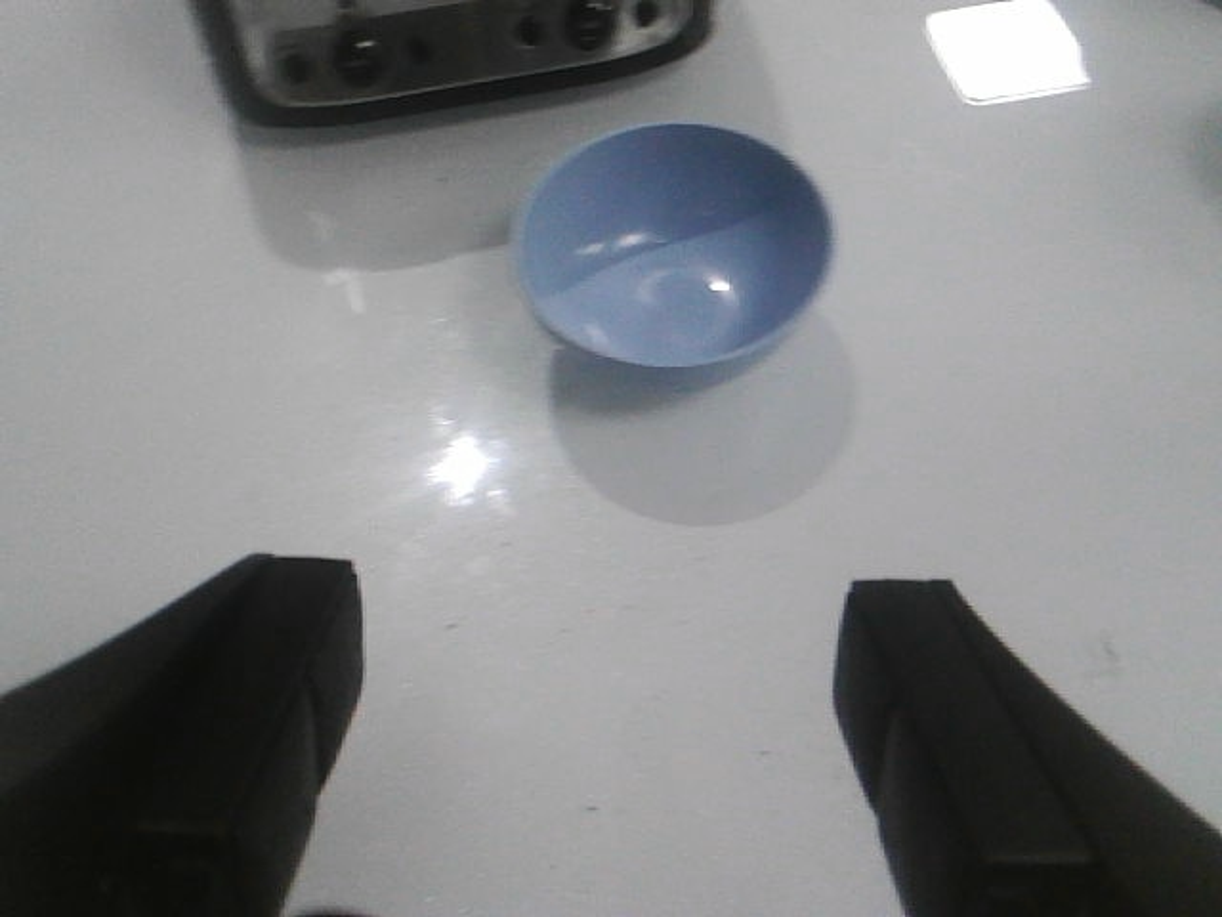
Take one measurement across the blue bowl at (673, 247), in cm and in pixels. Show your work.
Real size: about 13.1 cm
Opposite edges: (514, 245), (829, 245)
Size in pixels = 829 - 514 = 315 px
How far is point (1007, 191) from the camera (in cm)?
47.1
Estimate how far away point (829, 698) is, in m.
0.344
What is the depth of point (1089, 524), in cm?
37.5
